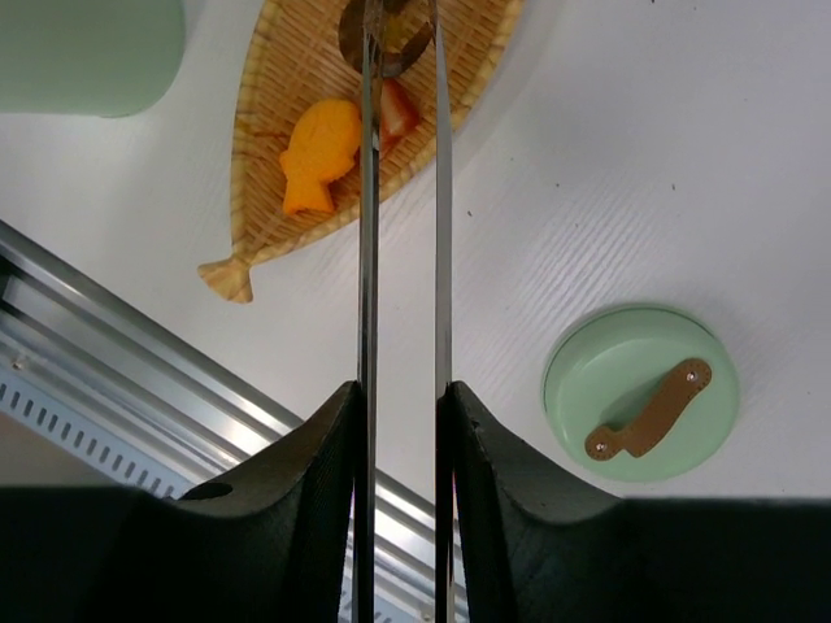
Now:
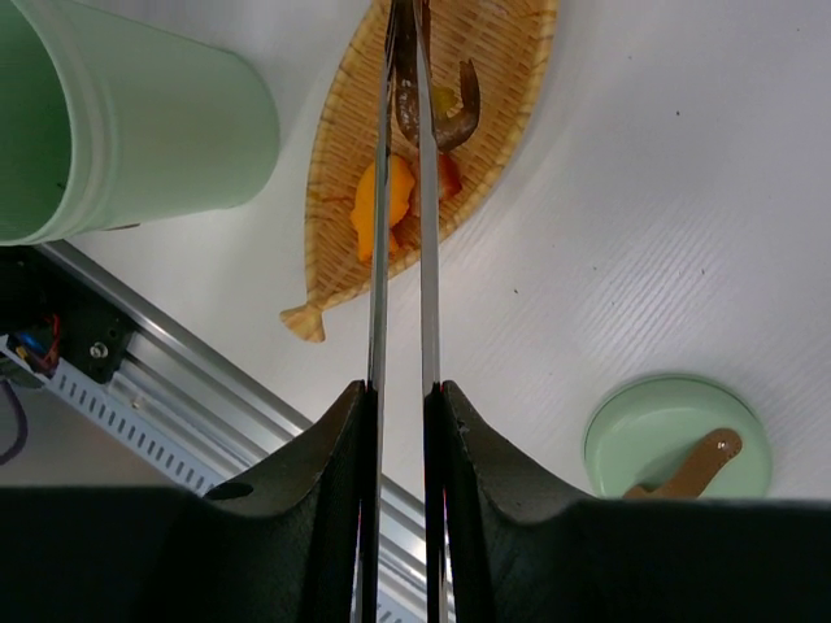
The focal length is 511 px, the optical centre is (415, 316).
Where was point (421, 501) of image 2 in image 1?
hidden
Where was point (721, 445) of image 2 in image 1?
[690, 377]
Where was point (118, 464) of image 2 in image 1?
[1, 438]
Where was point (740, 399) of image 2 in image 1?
[706, 329]
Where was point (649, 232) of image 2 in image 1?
[618, 143]
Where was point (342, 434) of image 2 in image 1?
on the gripper
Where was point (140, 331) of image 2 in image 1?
[21, 276]
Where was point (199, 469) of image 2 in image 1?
[102, 438]
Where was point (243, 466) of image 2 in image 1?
[156, 432]
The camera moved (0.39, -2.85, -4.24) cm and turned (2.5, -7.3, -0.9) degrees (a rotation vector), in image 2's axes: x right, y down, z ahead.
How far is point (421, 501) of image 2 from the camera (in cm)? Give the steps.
Same point in image 1: hidden, so can't triangulate
Depth by eye ≈ 39.3 cm
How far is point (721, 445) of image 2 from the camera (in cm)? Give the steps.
Same point in image 1: (690, 377)
Lens distortion: small
Corrected for the turn = (690, 377) rotated by (-2.5, 7.3, 0.9) degrees = (782, 411)
Disparity in x = 782 − 721 = 61 px
Pixels from centre = 782 − 415 = 367 px
Depth = (focal length × move right − pixels from centre × move ahead) ÷ disparity = (511 × 0.39 − 367 × (-4.24)) ÷ 61 = (199.29 − (-1556.08)) ÷ 61 = 1755.37 ÷ 61 = 28.8 cm
